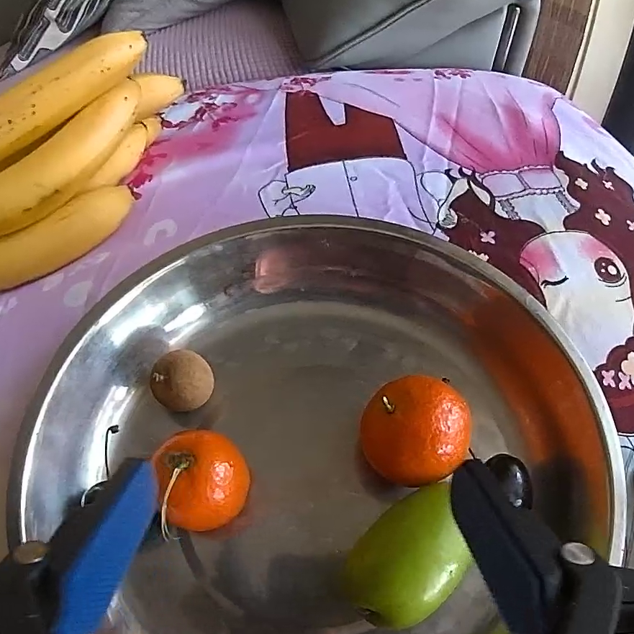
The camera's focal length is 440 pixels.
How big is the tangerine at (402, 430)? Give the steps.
Real size ≈ 4.0 cm
Opposite edges: (359, 430), (471, 430)
Apparent size = 471 − 359 = 112 px
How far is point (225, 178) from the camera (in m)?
0.272
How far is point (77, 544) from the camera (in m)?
0.072
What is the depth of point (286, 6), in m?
0.404
